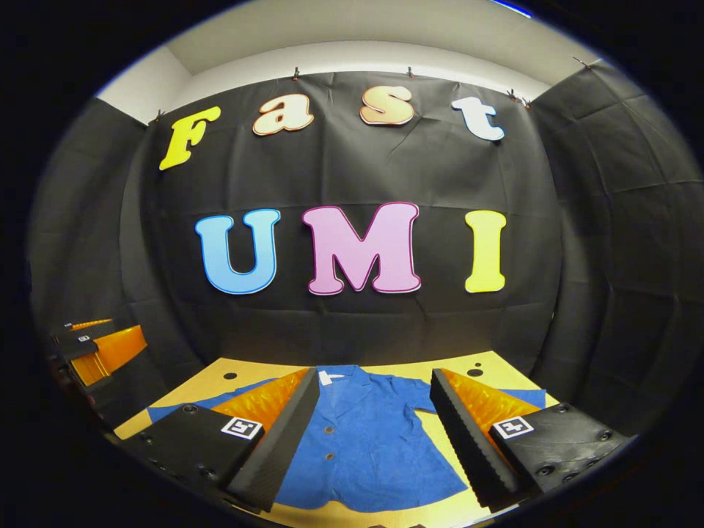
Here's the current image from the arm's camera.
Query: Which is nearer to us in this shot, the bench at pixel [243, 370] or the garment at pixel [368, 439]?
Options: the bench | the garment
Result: the garment
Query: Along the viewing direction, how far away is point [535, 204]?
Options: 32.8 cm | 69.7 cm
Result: 69.7 cm
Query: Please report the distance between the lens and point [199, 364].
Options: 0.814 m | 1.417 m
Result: 0.814 m
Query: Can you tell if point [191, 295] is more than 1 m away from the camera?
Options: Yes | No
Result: No
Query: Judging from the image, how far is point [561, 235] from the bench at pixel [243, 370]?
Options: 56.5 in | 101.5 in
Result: 56.5 in
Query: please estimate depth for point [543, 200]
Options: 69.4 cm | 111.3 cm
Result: 69.4 cm
